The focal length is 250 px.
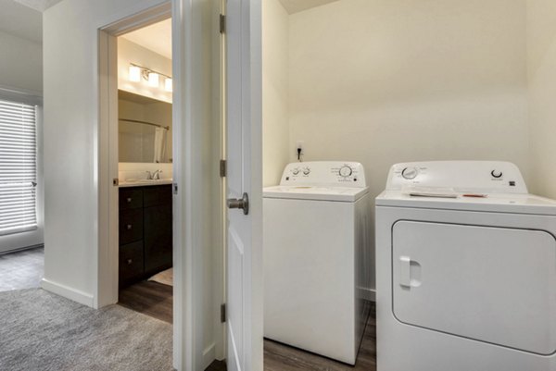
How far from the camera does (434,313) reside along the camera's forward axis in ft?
3.65

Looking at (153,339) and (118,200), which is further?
(118,200)

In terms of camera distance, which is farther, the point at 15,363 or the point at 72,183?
the point at 72,183

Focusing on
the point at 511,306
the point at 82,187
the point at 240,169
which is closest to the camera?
the point at 240,169

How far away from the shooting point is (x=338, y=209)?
1.35 m

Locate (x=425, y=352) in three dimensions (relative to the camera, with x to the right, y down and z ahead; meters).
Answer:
(0.65, 0.74, 1.12)

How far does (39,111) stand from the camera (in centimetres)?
329

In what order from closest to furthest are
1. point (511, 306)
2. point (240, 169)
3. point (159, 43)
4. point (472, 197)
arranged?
point (240, 169) → point (511, 306) → point (472, 197) → point (159, 43)

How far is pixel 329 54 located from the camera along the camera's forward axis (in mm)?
2107

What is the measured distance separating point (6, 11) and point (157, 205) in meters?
2.44

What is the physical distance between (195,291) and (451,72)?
2.11 meters

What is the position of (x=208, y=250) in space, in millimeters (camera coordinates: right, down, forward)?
(-354, 332, 1304)

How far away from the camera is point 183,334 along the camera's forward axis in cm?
124

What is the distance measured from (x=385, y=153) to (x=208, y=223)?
141cm

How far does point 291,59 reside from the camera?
2.25 m

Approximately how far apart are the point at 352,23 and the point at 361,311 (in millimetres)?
2128

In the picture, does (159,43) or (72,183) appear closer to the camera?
(72,183)

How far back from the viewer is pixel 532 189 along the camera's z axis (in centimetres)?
155

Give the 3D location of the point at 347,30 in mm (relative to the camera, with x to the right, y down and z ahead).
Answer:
(561, -1249, 2041)

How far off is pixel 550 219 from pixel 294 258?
1.10 metres

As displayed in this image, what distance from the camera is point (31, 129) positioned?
325cm

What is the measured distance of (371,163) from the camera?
199cm

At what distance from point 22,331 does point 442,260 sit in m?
2.42
